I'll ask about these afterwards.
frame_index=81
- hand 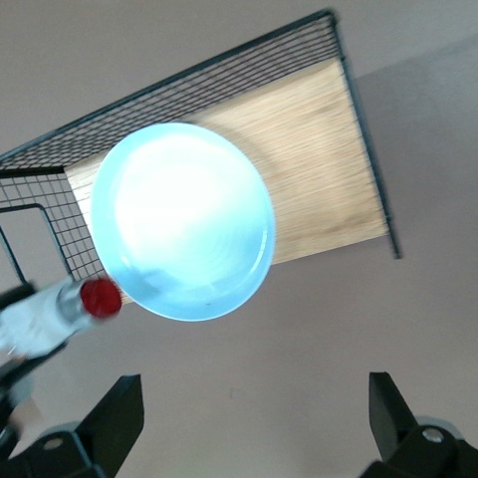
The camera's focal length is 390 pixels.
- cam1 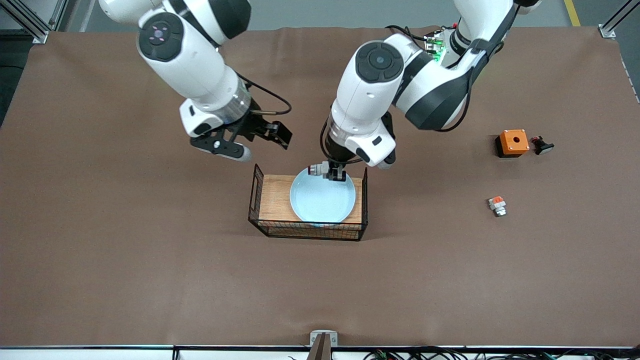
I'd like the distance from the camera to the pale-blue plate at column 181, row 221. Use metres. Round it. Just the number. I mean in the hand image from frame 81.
0.37
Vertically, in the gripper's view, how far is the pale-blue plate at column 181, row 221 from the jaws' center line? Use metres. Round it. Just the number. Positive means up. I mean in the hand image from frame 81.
0.05
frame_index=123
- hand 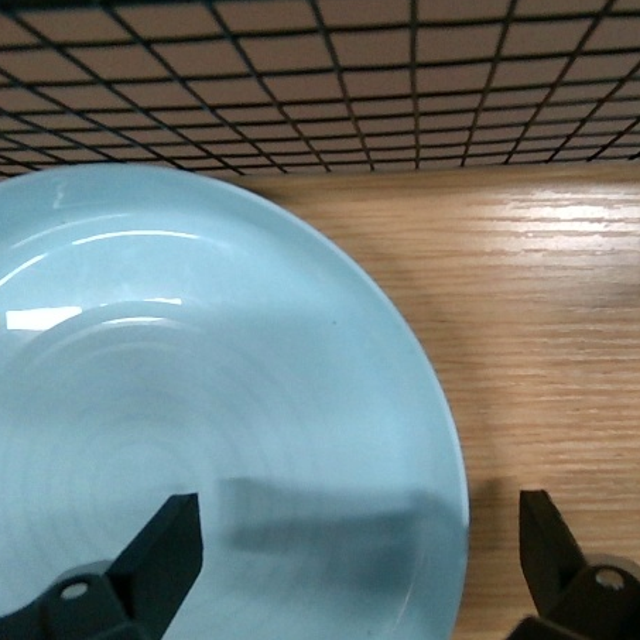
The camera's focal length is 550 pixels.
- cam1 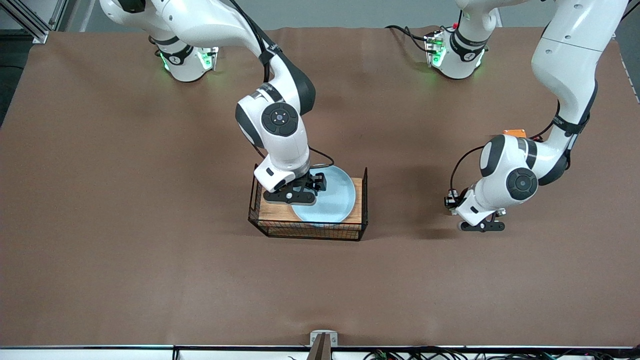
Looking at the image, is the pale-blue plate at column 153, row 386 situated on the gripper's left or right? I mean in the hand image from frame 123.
left
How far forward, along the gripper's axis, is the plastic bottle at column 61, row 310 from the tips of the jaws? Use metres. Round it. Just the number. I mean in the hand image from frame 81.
0.15
